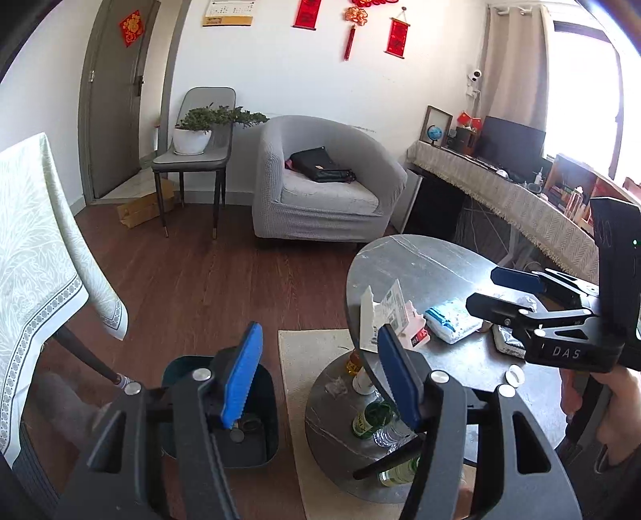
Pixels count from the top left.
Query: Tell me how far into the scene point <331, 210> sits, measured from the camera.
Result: Approximately 1.106m.
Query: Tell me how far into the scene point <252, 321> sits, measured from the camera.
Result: Approximately 0.874m.
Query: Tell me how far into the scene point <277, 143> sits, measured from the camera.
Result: Approximately 0.947m.
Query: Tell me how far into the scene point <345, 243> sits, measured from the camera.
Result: Approximately 1.467m.
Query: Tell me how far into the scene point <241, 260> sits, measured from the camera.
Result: Approximately 1.151m.
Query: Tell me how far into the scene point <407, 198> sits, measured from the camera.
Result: Approximately 1.631m.
